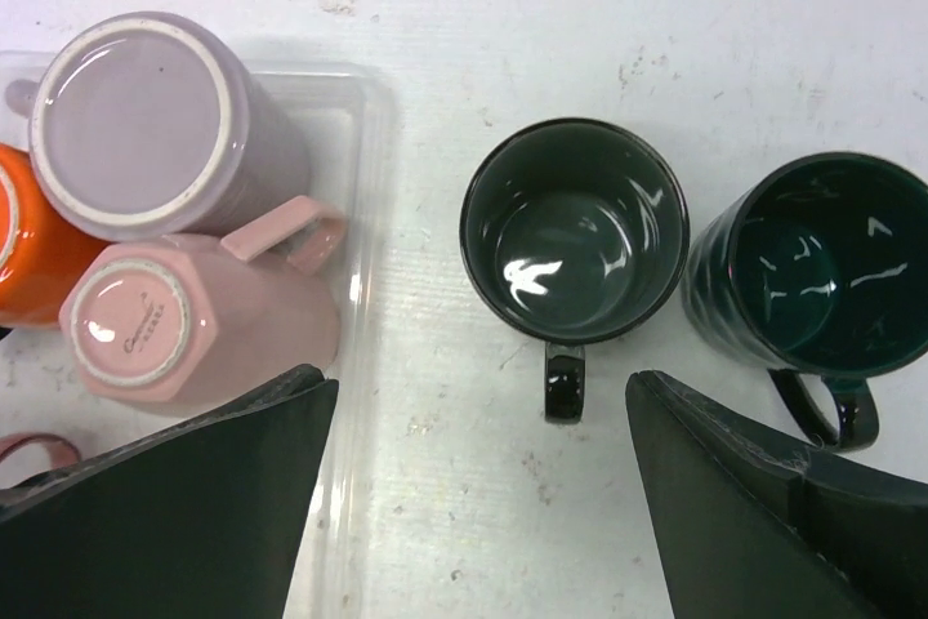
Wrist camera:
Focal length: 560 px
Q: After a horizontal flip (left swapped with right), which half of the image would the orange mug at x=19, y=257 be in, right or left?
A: right
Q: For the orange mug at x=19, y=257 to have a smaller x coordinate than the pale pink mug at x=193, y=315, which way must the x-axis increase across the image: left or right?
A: right
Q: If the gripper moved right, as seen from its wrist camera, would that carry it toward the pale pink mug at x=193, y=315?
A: no
